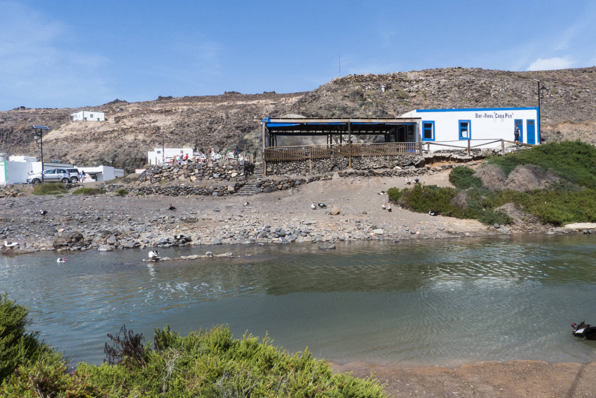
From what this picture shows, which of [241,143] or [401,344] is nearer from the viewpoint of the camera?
[401,344]

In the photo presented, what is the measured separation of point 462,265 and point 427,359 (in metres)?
7.66

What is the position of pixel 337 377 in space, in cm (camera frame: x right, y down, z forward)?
(36, 161, 331)

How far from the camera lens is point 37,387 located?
2.82 meters

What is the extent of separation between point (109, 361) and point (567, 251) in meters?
16.4

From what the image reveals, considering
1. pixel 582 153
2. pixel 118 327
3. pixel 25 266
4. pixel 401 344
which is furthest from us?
pixel 582 153

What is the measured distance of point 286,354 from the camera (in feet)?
13.9

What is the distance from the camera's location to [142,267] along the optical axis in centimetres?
1364

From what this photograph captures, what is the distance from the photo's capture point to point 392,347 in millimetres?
6327

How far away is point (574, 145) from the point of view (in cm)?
2711

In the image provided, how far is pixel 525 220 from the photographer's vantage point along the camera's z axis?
20.4 m

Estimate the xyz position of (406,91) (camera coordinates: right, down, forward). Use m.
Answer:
(16.80, -16.65, 57.01)

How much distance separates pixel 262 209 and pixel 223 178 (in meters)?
6.76

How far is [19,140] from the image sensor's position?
67.3 metres

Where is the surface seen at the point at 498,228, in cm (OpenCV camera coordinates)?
(1088, 161, 1986)

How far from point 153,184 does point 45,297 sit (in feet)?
64.6

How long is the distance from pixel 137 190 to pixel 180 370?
27216mm

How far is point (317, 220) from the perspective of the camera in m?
20.6

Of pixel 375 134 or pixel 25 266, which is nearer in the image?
pixel 25 266

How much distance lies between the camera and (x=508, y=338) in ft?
21.6

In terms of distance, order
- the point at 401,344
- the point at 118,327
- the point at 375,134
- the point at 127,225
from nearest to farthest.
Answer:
1. the point at 401,344
2. the point at 118,327
3. the point at 127,225
4. the point at 375,134

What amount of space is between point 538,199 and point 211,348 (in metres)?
23.7

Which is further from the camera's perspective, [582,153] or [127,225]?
[582,153]
